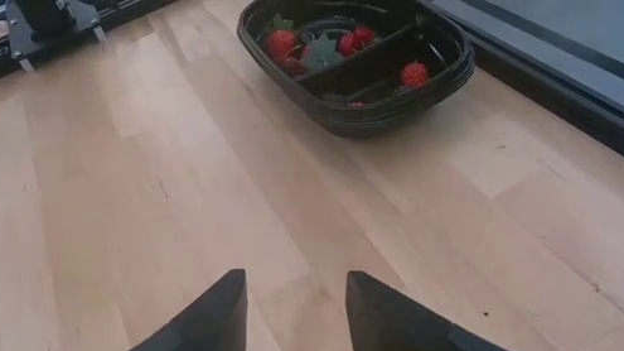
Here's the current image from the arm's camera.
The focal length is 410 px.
Image vertical correction to aim the fingers at the glossy black plastic tupperware at 421,38 = Up
side offset from the fingertips to the glossy black plastic tupperware at 421,38 = 13.5 cm right
